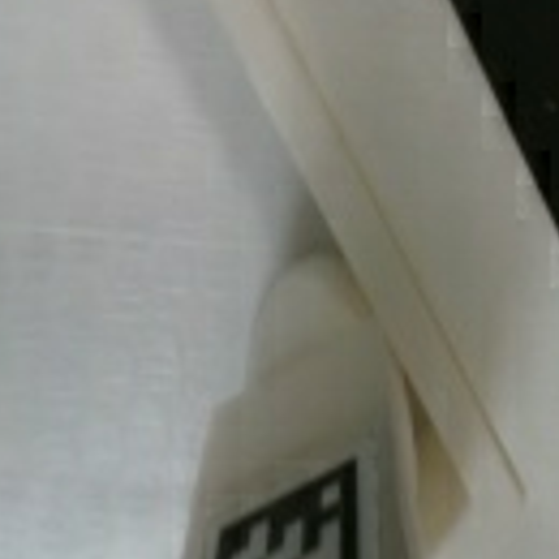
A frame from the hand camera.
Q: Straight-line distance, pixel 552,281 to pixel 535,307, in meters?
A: roughly 0.004m
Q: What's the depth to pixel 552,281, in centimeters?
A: 11.2cm from the camera.
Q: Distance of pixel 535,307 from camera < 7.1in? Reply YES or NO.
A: YES.
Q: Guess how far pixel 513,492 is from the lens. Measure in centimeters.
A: Looks like 12.0cm.
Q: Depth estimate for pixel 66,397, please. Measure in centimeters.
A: Roughly 14.9cm from the viewpoint.
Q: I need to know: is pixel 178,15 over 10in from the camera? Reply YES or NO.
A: NO.
